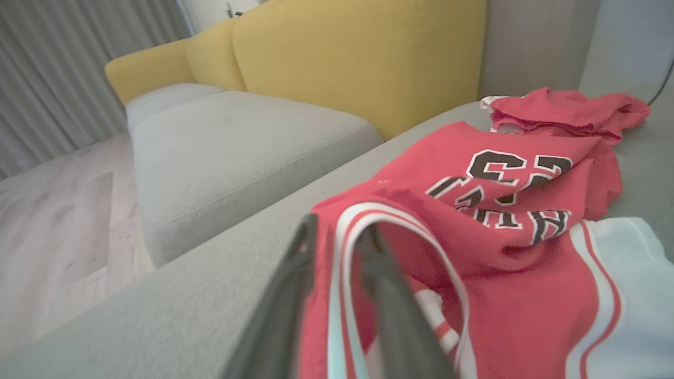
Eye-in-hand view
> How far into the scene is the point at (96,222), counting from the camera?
Approximately 47.4 inches.
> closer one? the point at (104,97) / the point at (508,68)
The point at (508,68).
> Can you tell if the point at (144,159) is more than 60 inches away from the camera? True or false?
False.
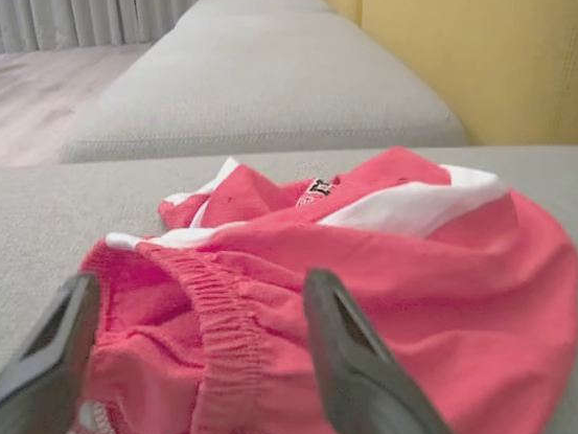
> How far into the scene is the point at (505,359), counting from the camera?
Approximately 7.8 inches.
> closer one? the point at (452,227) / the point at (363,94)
The point at (452,227).
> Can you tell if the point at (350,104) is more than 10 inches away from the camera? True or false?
True.
